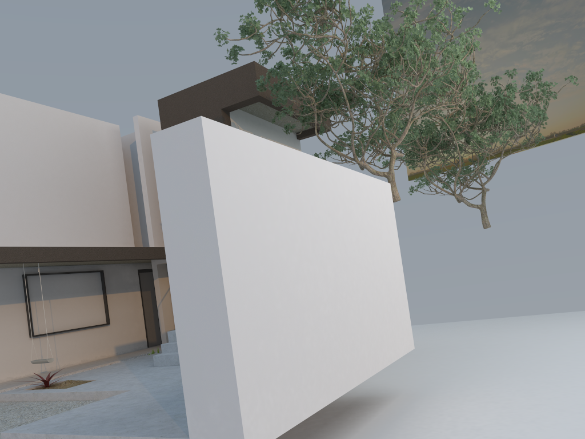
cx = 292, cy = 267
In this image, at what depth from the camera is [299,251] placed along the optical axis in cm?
449

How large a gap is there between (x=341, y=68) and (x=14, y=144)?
7041 millimetres

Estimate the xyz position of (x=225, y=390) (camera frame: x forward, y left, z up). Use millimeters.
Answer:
(3473, 458, -850)

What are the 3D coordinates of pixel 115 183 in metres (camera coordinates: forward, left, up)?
(12.70, 4.47, 2.10)

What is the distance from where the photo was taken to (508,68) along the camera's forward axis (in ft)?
61.2

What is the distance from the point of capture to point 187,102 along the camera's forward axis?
1139cm

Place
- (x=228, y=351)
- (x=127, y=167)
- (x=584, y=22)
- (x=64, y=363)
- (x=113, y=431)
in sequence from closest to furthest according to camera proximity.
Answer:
1. (x=228, y=351)
2. (x=113, y=431)
3. (x=64, y=363)
4. (x=127, y=167)
5. (x=584, y=22)

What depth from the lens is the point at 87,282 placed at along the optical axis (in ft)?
37.9

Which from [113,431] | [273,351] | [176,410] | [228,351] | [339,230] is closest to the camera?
[228,351]

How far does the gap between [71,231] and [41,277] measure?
4.38 feet

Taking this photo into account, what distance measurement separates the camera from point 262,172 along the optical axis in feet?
13.5

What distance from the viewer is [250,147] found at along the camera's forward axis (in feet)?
13.2

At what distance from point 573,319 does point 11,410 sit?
473 inches

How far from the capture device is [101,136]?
1254 cm

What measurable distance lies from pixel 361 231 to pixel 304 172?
138cm

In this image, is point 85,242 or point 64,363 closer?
point 64,363

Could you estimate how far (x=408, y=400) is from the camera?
680cm

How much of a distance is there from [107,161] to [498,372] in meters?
10.1

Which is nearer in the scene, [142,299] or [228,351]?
[228,351]

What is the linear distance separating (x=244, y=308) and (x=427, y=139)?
11405 mm

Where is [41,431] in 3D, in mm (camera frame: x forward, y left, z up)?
(4559, 2269, -1487)

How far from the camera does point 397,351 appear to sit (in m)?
6.42

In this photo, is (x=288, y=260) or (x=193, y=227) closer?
(x=193, y=227)
